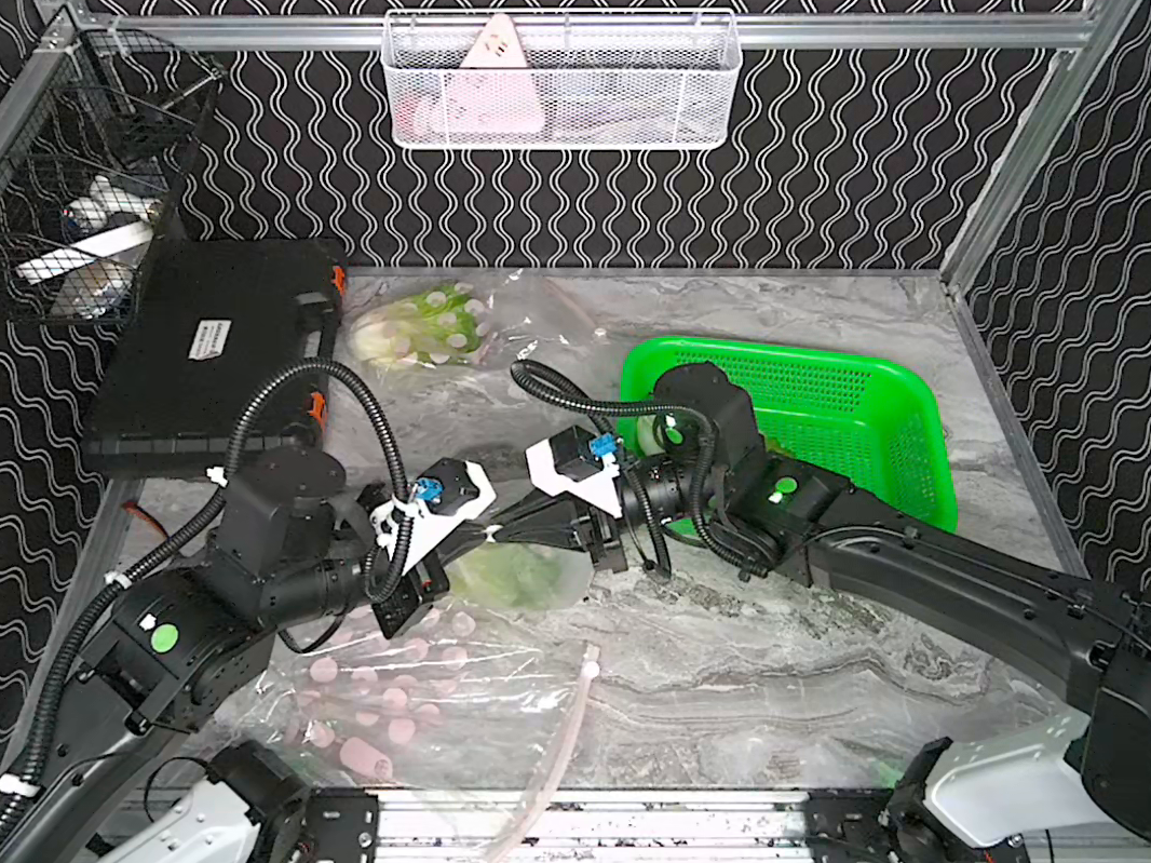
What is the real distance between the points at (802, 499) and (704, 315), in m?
0.627
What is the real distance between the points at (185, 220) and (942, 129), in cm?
107.7
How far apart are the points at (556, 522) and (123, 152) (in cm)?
69.3
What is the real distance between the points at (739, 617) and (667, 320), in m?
0.444
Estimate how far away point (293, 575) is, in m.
0.505
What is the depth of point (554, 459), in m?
0.580
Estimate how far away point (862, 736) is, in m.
0.821
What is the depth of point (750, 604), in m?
0.911
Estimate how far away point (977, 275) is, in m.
1.239
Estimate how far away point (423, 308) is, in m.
1.074
